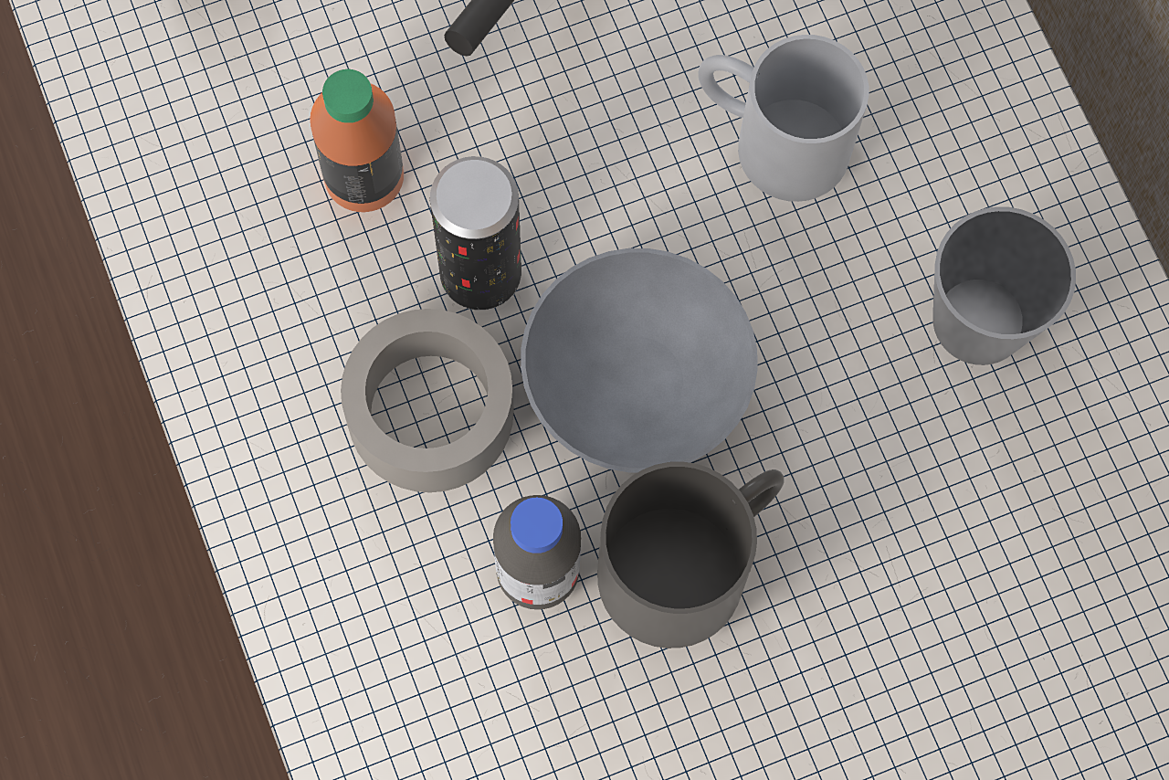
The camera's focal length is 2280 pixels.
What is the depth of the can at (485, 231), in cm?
138.4
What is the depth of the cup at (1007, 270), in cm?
142.7
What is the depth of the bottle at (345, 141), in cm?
141.8
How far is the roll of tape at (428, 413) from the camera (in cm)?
142.0
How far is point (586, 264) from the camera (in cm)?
143.5
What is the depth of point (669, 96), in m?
1.523
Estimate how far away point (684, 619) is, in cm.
132.9
